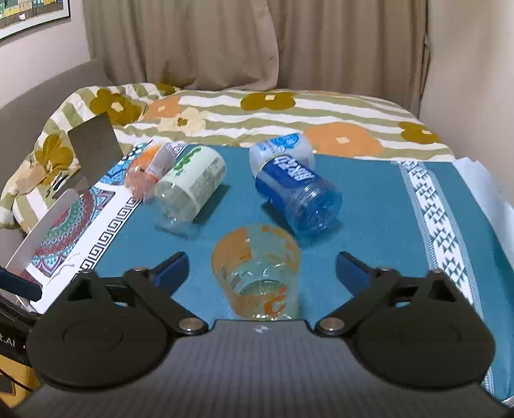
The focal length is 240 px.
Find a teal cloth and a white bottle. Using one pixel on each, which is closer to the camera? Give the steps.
Teal cloth: at (377, 228), depth: about 26.2 cm
White bottle: at (295, 145), depth: about 29.4 cm
Depths: 26.2 < 29.4
Closer to the camera: teal cloth
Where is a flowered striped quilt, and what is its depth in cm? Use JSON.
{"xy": [343, 125], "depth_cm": 85.3}
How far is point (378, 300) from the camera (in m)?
0.065
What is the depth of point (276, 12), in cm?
98.7
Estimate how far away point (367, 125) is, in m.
0.851
